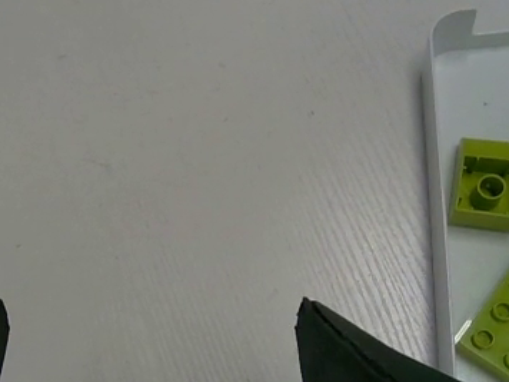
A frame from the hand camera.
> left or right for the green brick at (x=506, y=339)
right
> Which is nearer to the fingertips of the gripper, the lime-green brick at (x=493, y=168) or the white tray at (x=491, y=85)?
the lime-green brick
